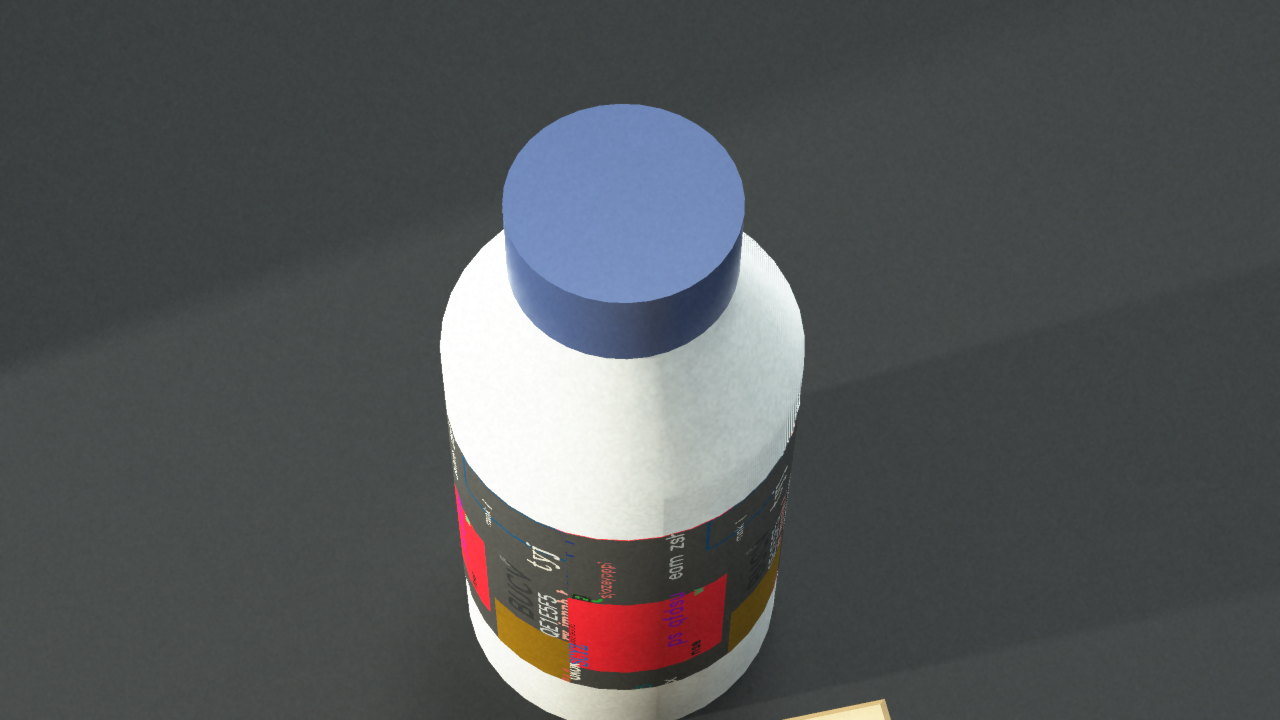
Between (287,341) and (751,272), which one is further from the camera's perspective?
(287,341)

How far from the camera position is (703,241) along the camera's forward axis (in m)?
0.304

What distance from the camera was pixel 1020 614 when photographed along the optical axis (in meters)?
0.397

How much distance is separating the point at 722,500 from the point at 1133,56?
16.6cm

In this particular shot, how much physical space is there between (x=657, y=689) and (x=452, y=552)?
46 mm

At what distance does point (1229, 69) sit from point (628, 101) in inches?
4.34

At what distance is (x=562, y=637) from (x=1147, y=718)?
0.314ft

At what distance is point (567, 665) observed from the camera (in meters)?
0.369

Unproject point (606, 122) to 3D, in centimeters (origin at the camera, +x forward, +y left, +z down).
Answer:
(31.4, 0.4, -3.0)

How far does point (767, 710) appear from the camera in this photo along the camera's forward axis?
1.274 feet

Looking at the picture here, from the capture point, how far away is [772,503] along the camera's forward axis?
1.143 ft

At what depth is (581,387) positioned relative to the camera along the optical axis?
1.033 feet

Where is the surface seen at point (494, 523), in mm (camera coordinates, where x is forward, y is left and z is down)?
(344, 20, 23)

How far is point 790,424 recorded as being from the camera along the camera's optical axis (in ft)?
1.104

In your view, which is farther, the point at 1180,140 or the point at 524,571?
the point at 1180,140

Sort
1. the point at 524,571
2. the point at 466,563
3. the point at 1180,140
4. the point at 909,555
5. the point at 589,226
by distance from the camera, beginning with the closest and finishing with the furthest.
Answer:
the point at 589,226 → the point at 524,571 → the point at 466,563 → the point at 909,555 → the point at 1180,140

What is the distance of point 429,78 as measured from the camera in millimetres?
452

